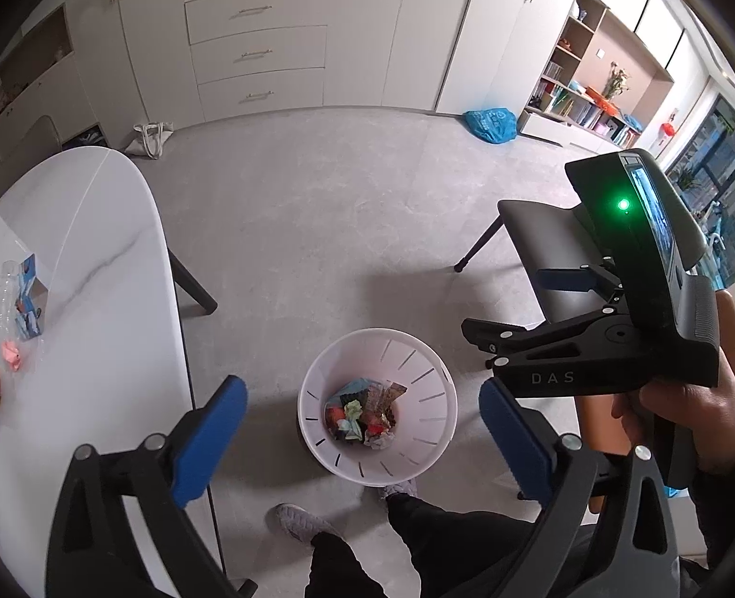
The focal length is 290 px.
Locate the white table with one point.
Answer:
[106, 288]

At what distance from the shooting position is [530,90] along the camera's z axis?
1.54 metres

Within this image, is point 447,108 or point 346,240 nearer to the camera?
point 346,240

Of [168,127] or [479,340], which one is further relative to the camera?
[168,127]

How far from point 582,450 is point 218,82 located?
2011mm

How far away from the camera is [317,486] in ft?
2.54

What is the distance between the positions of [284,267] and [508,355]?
1.05 meters

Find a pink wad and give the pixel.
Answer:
(12, 354)

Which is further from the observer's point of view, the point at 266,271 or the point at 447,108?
the point at 447,108

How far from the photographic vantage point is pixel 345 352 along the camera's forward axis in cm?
50.1

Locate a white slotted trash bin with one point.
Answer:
(416, 365)

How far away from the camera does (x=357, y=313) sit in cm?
105.4

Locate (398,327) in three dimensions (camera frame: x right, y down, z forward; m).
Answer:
(0.113, 0.102, 1.050)

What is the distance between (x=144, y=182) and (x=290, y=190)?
41.60 inches

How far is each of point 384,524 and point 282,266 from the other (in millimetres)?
1000

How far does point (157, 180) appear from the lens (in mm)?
1243

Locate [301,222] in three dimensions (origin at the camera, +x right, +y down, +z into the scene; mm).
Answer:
(-282, -327, 1202)

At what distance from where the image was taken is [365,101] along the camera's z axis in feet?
5.30

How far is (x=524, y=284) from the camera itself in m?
1.22

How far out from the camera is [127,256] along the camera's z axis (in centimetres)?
23.7
